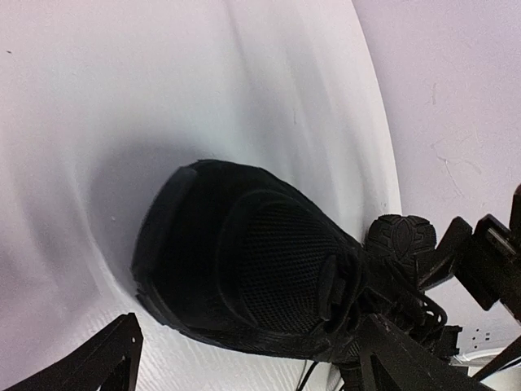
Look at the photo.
**Determine how far the end effector tips are from the shoe at (242,266).**
Estimated at 27 mm.

